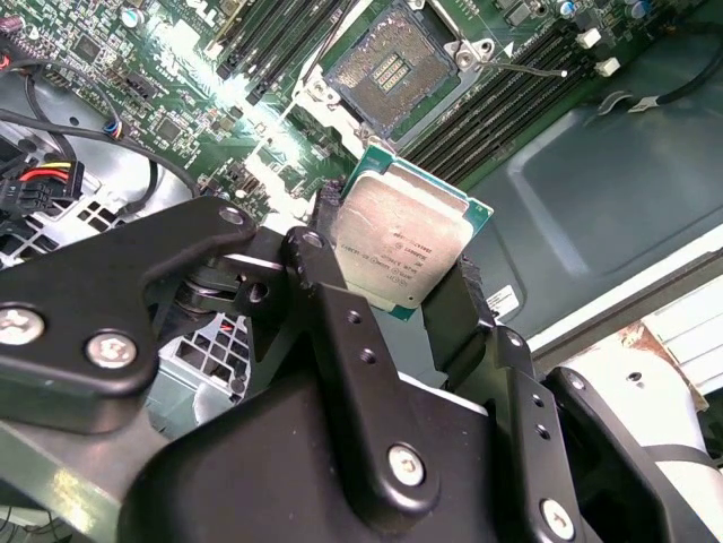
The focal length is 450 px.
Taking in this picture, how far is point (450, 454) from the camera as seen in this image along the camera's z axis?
8.0 cm

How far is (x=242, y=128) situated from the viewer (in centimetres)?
27.7

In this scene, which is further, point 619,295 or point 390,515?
point 619,295

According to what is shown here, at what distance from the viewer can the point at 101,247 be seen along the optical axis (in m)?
0.079

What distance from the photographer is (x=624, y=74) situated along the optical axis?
9.83 inches

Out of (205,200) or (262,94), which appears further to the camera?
(262,94)

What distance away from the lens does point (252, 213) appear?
1.020 feet

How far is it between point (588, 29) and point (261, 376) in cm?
24.4

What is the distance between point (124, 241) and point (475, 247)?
20.6 cm

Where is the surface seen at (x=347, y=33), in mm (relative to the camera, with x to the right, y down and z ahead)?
(-7, -128, 243)

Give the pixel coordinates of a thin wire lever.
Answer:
(532, 70)

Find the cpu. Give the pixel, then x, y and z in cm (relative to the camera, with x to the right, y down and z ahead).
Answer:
[399,238], at (1.3, -1.0, 14.6)

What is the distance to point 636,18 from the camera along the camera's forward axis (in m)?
0.234

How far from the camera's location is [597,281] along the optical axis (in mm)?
179

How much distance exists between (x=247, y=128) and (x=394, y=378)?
236mm

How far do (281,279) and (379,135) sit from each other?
185 millimetres

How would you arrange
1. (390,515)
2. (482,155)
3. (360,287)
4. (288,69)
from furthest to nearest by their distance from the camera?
(482,155), (288,69), (360,287), (390,515)

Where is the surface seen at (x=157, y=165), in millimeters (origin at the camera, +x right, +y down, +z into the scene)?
(-135, -68, 297)

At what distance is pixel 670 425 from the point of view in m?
0.353
